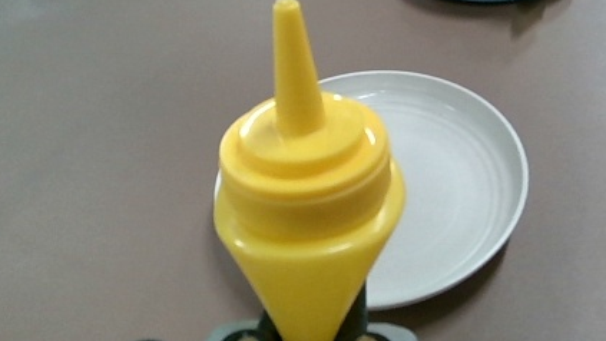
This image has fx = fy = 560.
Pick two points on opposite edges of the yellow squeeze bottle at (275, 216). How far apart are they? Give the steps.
Physical size ≈ 3.7 cm
Edges: (217, 198), (380, 250)
Apparent size = √((380 - 217)² + (250 - 198)²) = 171 px
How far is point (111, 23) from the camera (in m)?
0.59
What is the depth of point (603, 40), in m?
0.48
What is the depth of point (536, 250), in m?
0.33
